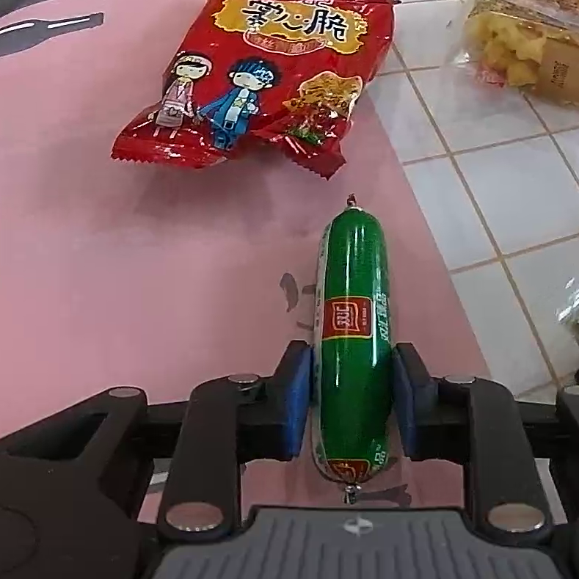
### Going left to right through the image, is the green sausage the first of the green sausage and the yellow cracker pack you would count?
yes

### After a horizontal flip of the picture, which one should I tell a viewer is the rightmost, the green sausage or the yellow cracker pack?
the green sausage

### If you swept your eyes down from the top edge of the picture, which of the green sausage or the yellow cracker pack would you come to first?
the yellow cracker pack

